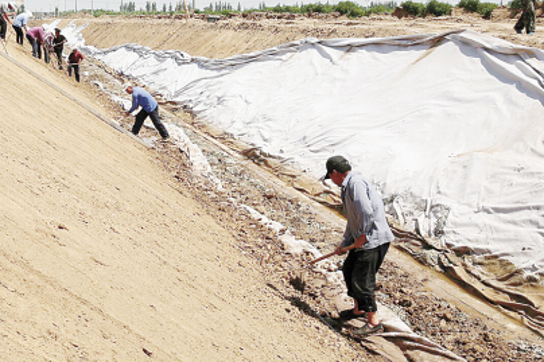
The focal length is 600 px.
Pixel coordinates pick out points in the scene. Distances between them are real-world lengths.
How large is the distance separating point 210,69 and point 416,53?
7463 millimetres

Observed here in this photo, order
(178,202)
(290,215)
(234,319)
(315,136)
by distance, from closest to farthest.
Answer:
(234,319), (178,202), (290,215), (315,136)

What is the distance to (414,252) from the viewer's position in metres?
8.36

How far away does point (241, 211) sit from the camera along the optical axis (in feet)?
29.3

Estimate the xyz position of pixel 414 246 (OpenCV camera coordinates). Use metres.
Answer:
(1.93, 0.89, 8.49)

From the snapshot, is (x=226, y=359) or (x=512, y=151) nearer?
(x=226, y=359)

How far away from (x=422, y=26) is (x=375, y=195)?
12.2 m

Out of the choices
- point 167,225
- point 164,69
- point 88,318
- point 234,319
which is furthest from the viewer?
point 164,69

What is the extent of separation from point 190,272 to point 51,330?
2080mm

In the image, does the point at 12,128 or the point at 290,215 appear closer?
the point at 12,128

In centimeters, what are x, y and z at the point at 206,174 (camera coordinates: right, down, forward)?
(-115, -12, 1055)

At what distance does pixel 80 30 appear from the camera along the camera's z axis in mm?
43043

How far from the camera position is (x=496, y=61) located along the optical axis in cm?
1045

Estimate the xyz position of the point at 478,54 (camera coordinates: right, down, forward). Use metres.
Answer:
(3.69, -2.28, 10.99)

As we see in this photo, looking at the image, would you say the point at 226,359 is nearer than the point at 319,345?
Yes

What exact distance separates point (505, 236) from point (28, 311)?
6.07m

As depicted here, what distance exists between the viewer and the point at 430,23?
1853cm

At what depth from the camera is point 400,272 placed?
25.9ft

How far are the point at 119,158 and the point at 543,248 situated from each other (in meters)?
5.72

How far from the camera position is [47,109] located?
8861 millimetres

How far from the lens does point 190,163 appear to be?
35.4 ft

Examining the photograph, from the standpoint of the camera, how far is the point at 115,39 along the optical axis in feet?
108

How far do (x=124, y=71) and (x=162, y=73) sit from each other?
13.4 feet
